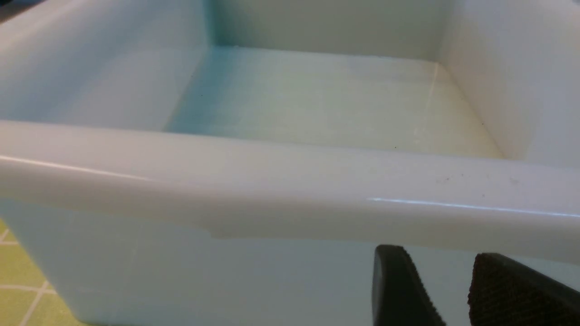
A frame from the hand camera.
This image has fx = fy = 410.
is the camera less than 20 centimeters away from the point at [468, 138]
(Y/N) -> N.
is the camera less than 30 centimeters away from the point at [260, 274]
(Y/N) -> Y.
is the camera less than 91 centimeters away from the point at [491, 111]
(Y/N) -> Y.
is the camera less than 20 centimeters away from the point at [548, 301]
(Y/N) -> Y.
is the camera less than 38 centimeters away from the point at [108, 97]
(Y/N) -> Y.
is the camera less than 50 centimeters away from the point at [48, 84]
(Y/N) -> Y.
